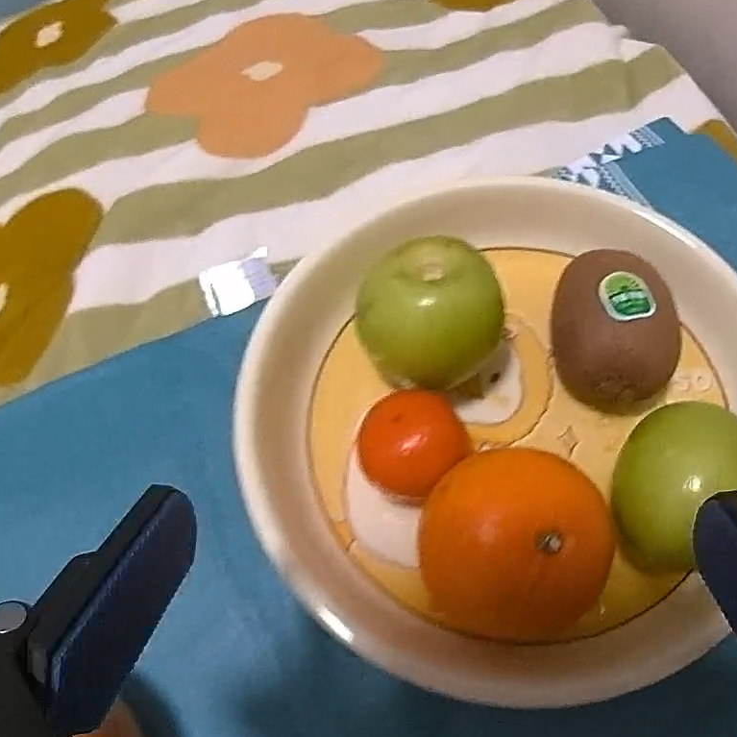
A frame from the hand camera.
measured depth of the kiwi at [614, 327] (m) = 0.197
estimated width of the kiwi at [614, 327] (m) = 0.047
